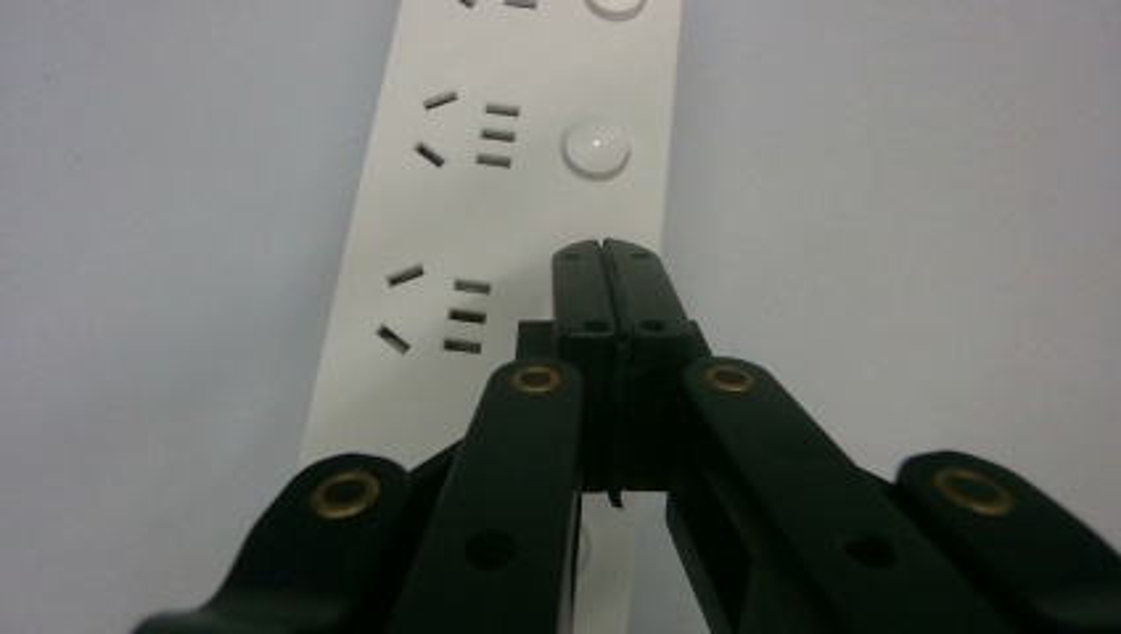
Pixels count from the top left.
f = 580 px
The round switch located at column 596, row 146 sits 13 cm from the camera.
